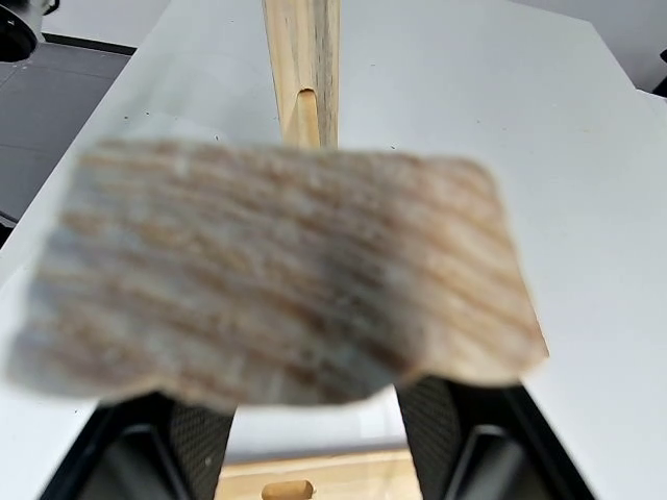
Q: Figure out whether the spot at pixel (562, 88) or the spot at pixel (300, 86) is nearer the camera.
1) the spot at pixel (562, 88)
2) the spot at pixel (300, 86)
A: 2) the spot at pixel (300, 86)
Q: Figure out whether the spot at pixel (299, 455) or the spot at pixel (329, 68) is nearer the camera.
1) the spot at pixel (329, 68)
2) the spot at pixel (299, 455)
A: 1) the spot at pixel (329, 68)
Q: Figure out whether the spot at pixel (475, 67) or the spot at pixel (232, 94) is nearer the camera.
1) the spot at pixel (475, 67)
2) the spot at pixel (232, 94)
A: 2) the spot at pixel (232, 94)
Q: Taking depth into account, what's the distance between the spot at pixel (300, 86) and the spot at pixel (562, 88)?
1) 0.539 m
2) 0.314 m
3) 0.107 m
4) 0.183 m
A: 1) 0.539 m
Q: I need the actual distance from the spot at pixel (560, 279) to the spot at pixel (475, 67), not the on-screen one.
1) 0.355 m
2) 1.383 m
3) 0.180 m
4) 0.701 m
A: 1) 0.355 m
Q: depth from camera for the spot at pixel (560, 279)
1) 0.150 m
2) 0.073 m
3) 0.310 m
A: 3) 0.310 m
